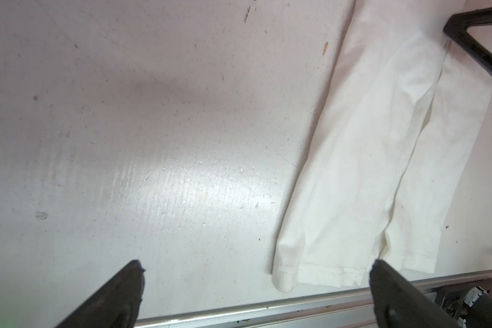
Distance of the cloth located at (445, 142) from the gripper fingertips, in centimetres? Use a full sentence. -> The cloth located at (445, 142) sits 30cm from the gripper's fingertips.
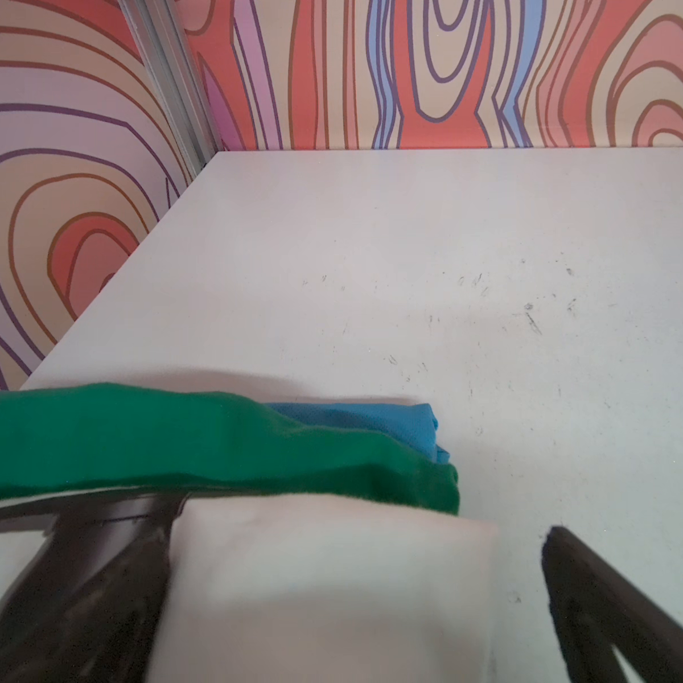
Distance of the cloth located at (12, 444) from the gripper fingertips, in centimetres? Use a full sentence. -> The cloth located at (12, 444) sits 13cm from the gripper's fingertips.
